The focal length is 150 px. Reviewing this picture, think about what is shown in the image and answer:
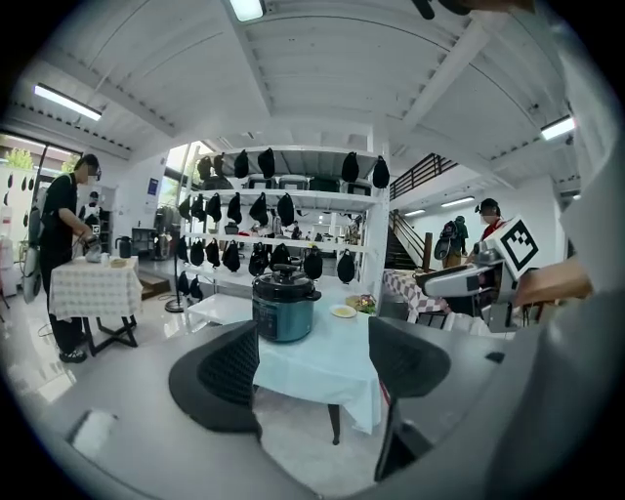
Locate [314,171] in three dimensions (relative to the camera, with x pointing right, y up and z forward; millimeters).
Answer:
(1, 930, 1671)

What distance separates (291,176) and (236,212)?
2.115ft

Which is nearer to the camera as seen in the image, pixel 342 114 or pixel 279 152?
pixel 279 152

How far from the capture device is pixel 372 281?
163.8cm

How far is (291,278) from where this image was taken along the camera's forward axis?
0.579 metres

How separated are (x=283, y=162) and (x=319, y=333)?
1611 millimetres

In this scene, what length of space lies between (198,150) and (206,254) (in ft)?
3.909

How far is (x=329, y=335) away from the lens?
0.579m

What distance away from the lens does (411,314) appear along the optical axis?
1049mm

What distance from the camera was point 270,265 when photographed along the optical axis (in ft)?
3.788

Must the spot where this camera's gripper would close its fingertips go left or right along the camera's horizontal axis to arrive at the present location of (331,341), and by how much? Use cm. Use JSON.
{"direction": "right", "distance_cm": 6.0}

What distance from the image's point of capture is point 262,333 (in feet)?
1.574

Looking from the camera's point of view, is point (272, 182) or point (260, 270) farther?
point (272, 182)

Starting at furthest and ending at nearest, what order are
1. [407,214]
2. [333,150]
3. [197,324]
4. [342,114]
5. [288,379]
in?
[407,214], [342,114], [197,324], [333,150], [288,379]

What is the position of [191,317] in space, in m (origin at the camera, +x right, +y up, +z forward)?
(-1.428, -0.815, 1.324)

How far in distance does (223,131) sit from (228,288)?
2424 millimetres

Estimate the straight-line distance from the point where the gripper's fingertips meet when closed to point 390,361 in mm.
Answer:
58

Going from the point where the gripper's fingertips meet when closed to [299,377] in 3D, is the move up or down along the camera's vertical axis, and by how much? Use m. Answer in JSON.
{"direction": "down", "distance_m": 0.380}

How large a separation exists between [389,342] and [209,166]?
1.783m

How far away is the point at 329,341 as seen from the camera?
540 mm

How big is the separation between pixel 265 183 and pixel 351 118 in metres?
1.488

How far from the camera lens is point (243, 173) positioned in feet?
3.899

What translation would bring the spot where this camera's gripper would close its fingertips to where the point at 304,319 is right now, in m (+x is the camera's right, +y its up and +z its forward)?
(-0.048, -0.220, 0.415)

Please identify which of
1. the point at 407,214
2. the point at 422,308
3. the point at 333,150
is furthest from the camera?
the point at 407,214

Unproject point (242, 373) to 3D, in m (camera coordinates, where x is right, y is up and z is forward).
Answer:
(-0.039, -0.068, 0.061)

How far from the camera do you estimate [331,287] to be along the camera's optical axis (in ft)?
4.525
